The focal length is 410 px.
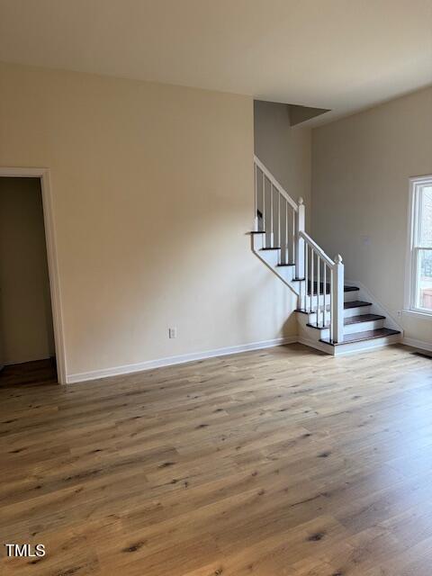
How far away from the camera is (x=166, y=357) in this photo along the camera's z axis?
4688 mm

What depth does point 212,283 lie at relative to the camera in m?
4.86

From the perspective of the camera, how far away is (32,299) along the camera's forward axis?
16.1 feet

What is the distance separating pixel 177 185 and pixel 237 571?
144 inches

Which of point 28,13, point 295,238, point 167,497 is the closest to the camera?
point 167,497

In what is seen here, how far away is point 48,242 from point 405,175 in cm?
422

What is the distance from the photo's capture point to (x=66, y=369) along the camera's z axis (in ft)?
13.7

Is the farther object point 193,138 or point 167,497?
point 193,138

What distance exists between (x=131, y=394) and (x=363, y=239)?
3.82 metres

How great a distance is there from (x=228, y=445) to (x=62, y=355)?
209 cm

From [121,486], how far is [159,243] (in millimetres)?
2639

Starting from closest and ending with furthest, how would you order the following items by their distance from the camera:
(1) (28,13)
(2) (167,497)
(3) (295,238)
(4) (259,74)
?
1. (2) (167,497)
2. (1) (28,13)
3. (4) (259,74)
4. (3) (295,238)

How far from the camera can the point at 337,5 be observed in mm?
2865

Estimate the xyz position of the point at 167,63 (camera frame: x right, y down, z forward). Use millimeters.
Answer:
(-444, -2071, 3814)

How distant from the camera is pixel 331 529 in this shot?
207 centimetres

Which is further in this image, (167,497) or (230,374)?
(230,374)

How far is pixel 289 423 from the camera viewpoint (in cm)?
321

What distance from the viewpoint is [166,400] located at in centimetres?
371

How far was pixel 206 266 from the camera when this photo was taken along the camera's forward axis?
4.80 m

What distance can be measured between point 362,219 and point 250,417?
3616 millimetres

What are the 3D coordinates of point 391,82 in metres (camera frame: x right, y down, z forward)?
(1.90, -2.23, 4.48)

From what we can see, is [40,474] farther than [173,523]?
Yes

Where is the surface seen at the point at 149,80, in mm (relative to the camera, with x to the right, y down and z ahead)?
(-679, -2130, 4246)
